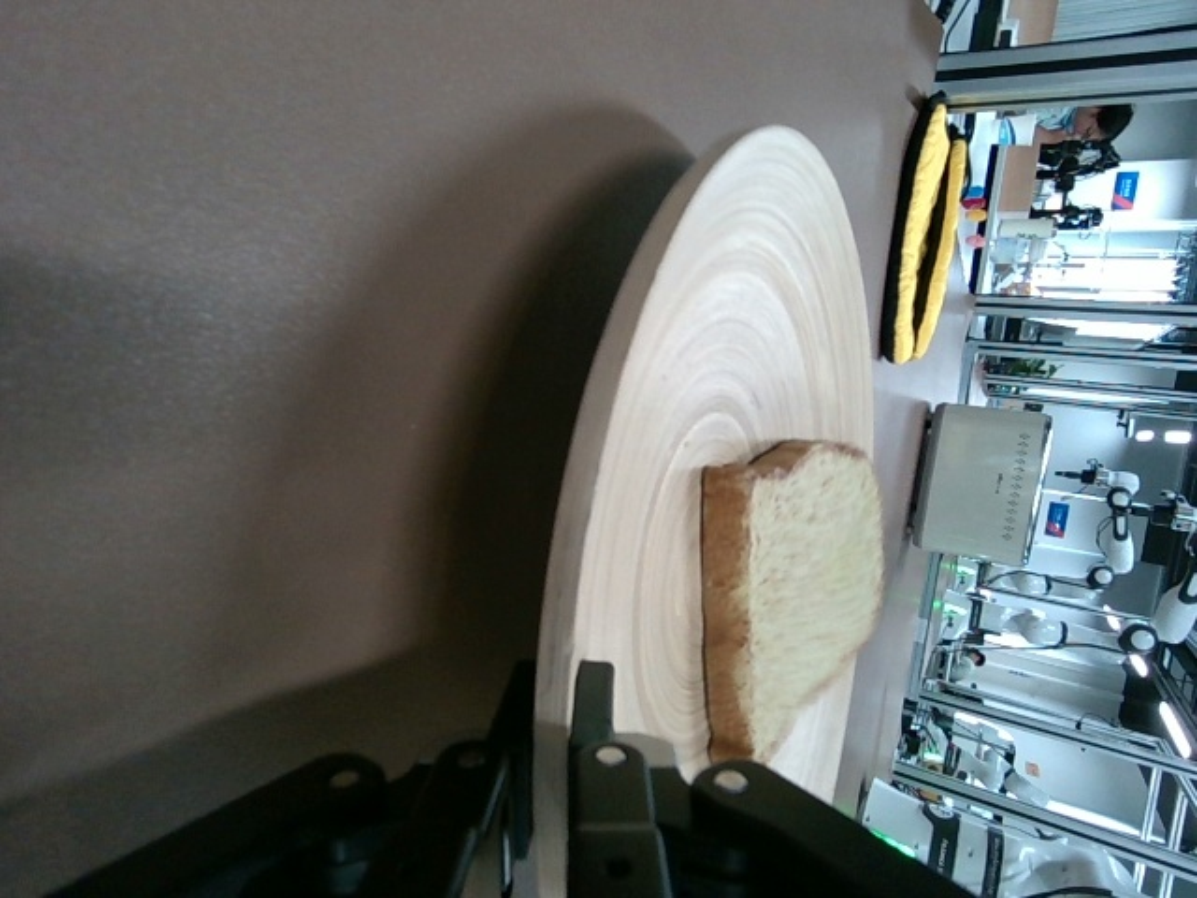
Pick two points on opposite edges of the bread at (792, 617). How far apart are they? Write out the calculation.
Physical span ≈ 12.3 cm
Endpoints: (792, 442), (792, 726)
Span in pixels = 726 − 442 = 284 px
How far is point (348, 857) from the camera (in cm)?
10.7
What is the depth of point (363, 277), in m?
0.135
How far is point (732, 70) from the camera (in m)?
0.273
